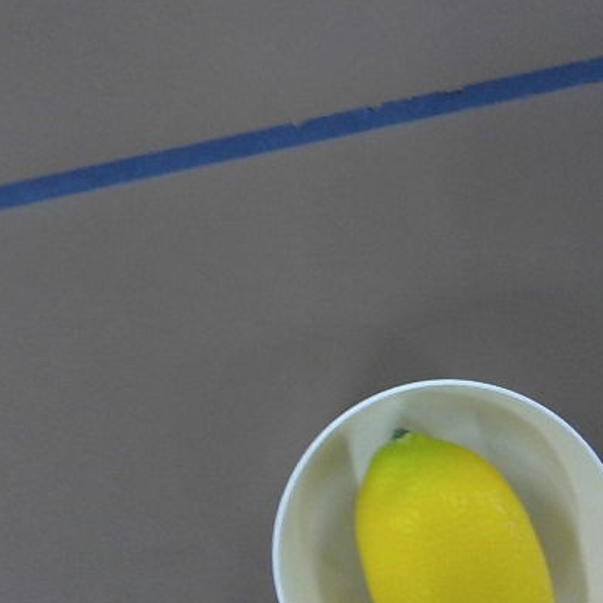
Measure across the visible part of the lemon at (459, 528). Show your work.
Actual span ≈ 5.9 cm
Endpoints: (356, 528), (532, 528)
Apparent span = 532 - 356 = 176 px
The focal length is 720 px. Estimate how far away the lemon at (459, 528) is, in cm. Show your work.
Distance = focal length * actual span / apparent span = 720 * 5.9 / 176 = 24.1 cm
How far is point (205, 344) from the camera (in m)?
0.29
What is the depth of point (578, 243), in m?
0.29
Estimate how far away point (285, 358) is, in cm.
29.0
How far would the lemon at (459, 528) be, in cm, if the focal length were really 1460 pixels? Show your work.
Distance = focal length * actual span / apparent span = 1460 * 5.9 / 176 = 48.9 cm
